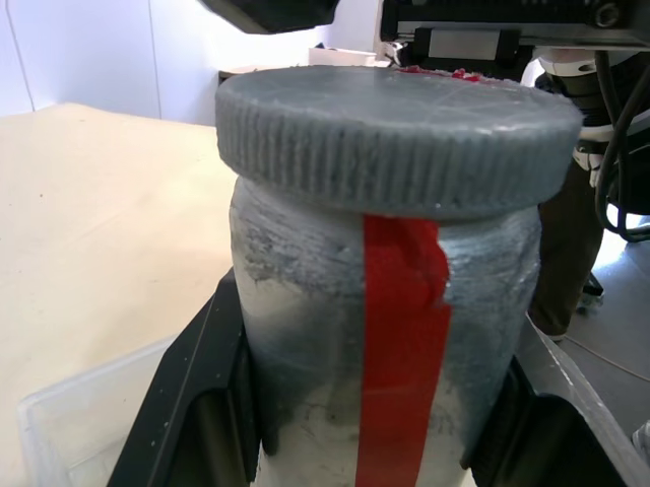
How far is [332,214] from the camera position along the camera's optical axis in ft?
0.176

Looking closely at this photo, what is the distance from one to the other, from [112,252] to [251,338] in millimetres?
334

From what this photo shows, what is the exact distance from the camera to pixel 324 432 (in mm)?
62

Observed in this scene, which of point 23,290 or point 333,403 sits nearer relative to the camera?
point 333,403

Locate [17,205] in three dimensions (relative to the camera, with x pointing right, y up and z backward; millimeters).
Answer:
(-322, 42, -412)

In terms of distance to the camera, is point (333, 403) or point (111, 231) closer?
point (333, 403)

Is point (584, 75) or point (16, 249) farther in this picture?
point (16, 249)

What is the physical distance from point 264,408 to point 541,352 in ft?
0.153

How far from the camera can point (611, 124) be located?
250mm

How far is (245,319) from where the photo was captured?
6.4 cm

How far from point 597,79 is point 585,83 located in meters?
0.011

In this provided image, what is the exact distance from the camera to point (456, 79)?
0.072 meters

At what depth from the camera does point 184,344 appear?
65 mm

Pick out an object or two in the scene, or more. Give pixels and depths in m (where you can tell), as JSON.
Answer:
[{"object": "jar", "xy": [335, 336], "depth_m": 0.056}, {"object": "grey ribbed lid", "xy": [396, 137]}]

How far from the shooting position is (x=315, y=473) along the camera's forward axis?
6.7 cm

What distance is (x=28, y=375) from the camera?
0.749ft

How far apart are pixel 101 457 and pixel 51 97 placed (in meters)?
0.738

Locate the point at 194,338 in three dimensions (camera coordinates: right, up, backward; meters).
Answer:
(-0.022, -0.015, -0.065)
